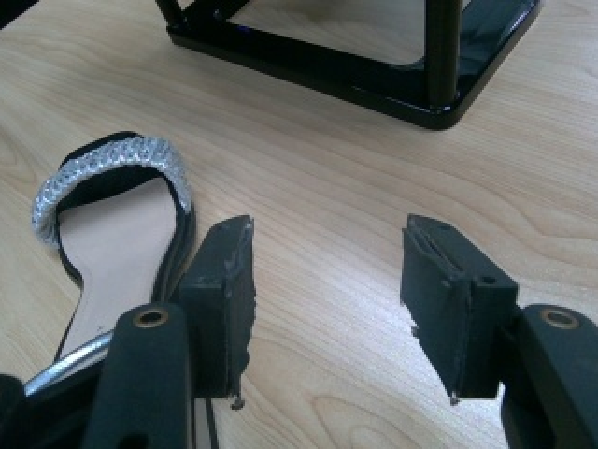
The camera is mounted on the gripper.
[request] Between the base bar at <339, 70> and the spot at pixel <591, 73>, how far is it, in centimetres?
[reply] Around 14.3 centimetres.
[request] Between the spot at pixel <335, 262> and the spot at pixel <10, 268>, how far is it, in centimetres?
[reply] Around 21.9 centimetres.
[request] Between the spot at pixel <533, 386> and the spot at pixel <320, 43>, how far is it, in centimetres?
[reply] Around 29.0 centimetres.
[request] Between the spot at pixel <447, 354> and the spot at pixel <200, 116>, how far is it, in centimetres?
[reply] Around 26.1 centimetres.
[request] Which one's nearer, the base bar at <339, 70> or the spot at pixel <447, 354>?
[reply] The spot at pixel <447, 354> is closest.
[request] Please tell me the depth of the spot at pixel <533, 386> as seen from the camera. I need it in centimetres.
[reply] It's roughly 6.2 centimetres from the lens.
